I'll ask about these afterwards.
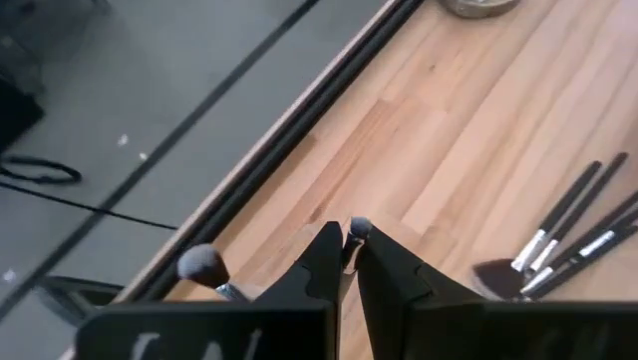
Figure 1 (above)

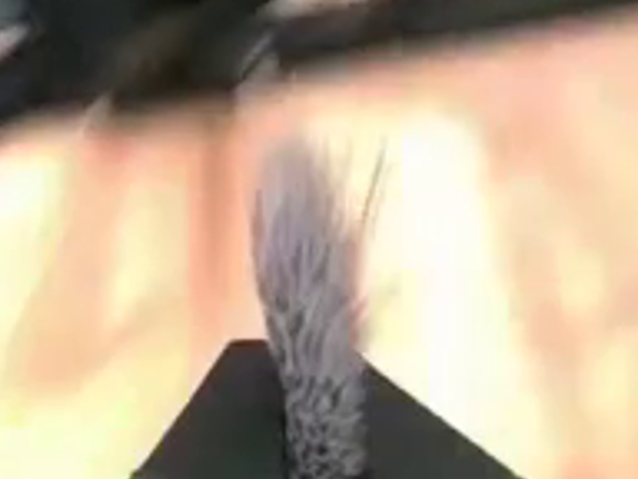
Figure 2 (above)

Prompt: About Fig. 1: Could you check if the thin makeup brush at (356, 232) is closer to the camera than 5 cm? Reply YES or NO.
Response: NO

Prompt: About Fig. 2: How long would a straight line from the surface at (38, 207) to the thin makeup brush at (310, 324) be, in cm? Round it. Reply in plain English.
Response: Somewhere around 52 cm.

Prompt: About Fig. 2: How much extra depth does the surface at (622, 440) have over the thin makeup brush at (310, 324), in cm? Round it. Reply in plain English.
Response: The surface at (622, 440) is farther by 29 cm.

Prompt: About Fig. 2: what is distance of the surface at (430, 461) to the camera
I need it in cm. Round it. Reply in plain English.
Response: Close to 8 cm.

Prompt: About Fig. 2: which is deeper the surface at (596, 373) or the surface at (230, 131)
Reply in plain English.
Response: Farther: the surface at (230, 131)

